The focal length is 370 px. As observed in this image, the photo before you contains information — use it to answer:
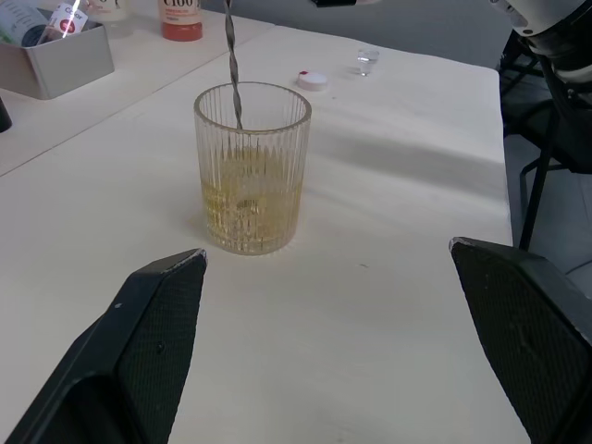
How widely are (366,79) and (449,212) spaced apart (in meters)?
0.281

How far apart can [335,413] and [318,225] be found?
5.42 inches

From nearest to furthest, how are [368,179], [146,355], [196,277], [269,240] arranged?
[146,355] → [196,277] → [269,240] → [368,179]

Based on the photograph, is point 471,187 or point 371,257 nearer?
point 371,257

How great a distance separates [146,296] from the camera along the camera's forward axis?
68mm

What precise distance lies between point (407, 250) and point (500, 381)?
193mm

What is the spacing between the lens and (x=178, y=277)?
0.264 ft

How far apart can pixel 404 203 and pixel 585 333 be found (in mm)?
261

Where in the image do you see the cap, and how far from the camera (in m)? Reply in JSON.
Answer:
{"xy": [311, 80], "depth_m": 0.462}

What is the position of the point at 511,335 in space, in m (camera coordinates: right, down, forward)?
(0.045, 0.023, 0.074)

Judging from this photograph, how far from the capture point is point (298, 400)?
181 millimetres

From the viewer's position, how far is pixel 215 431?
16.7cm

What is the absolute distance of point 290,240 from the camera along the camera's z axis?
0.267 m

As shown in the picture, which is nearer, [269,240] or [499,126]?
[269,240]

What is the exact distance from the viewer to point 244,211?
227 mm

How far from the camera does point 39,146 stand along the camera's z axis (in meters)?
0.327

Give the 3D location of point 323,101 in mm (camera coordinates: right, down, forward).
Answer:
(35, -147, 444)

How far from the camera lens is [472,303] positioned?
93 millimetres
